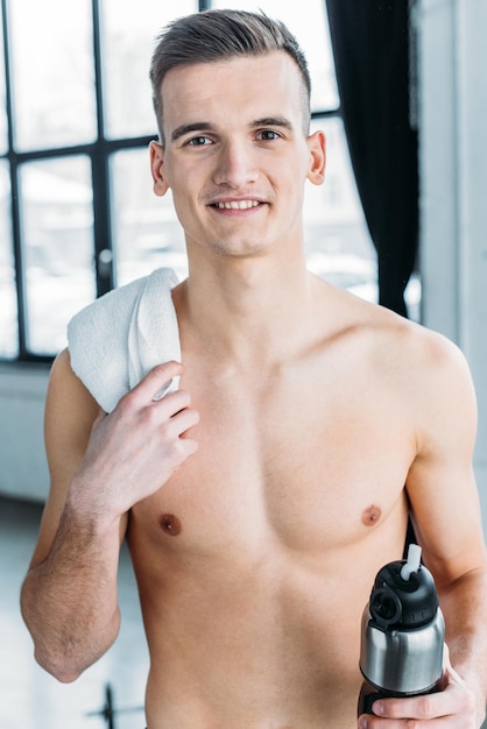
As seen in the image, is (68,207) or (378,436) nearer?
(378,436)

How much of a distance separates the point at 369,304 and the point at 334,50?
1.86m

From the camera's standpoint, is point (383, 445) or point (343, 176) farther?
point (343, 176)

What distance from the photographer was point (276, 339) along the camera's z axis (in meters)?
1.23

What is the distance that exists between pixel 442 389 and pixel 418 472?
13cm

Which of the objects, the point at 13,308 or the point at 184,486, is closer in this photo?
the point at 184,486

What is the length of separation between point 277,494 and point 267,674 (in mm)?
266

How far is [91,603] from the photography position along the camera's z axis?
1.10 meters

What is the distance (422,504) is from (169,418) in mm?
402

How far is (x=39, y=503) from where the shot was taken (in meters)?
4.89

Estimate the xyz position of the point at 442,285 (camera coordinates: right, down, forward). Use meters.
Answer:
(0.67, -0.27, 2.78)

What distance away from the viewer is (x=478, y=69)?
8.57ft

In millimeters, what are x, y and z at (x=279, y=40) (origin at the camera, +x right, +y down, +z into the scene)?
(49, -448, 1135)

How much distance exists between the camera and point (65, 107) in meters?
4.59

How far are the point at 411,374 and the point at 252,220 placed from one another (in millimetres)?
330

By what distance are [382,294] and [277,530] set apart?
1819 mm

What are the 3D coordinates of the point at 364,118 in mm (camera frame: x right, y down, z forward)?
(419, -855, 2850)

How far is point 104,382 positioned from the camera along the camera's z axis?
116cm

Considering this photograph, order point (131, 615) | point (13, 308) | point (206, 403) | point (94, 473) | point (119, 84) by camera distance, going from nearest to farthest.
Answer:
point (94, 473) → point (206, 403) → point (131, 615) → point (119, 84) → point (13, 308)

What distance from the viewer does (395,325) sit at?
1242 millimetres

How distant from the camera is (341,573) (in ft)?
3.95

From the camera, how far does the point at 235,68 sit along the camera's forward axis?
3.55ft

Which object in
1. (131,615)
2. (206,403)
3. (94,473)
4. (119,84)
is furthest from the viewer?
(119,84)
